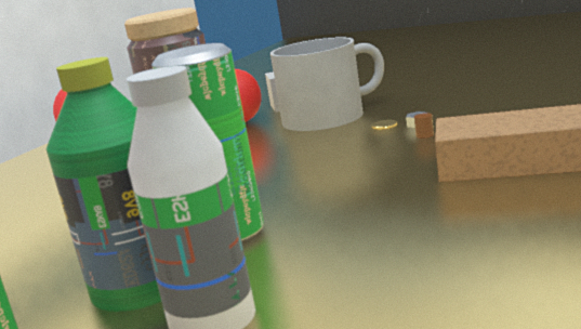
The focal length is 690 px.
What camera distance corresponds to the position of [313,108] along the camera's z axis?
2.350 ft

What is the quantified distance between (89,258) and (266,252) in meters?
0.116

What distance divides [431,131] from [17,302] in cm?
38.1

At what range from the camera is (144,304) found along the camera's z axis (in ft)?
1.358

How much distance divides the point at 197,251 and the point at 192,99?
0.414 ft

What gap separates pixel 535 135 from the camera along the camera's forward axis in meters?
0.503

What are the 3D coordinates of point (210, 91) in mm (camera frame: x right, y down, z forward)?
(-51, -47, 442)

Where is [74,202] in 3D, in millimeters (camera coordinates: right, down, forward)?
(-125, 22, 396)

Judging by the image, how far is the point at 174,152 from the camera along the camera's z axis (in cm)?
33.7

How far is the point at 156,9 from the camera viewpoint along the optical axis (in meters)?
1.391

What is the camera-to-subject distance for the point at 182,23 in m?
0.522

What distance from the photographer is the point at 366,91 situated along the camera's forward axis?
77.0cm

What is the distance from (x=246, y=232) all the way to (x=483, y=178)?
18.4cm

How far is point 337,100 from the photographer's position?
0.716m

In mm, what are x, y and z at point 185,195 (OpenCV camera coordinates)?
(-52, 15, 341)

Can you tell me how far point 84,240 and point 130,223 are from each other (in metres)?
0.031

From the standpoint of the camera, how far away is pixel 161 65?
17.38 inches
